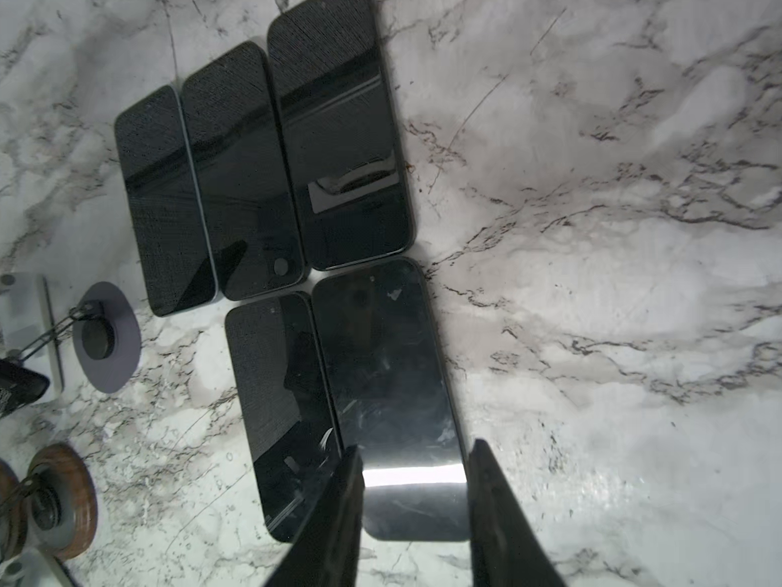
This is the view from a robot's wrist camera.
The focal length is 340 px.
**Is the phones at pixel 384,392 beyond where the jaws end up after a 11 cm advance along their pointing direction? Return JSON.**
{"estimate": false}

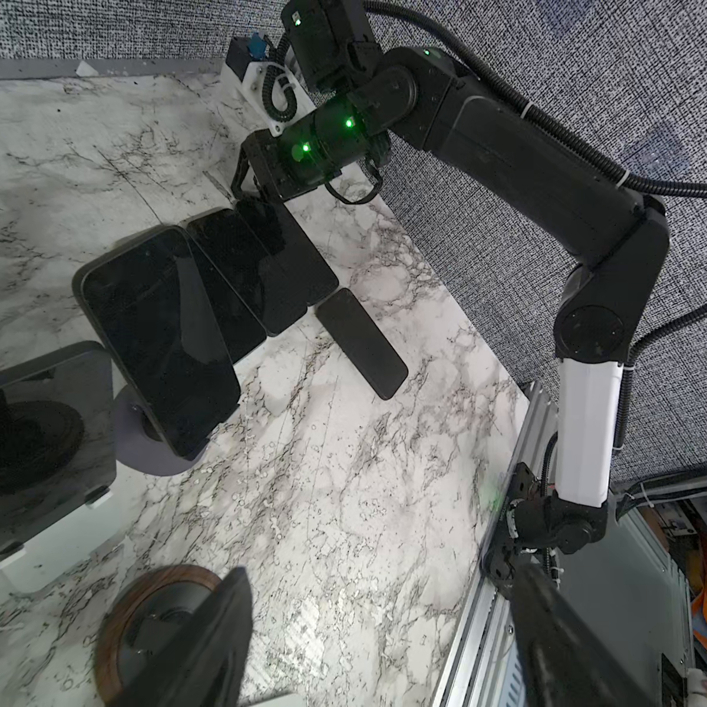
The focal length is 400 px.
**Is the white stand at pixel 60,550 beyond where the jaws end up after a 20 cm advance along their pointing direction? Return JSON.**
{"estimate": false}

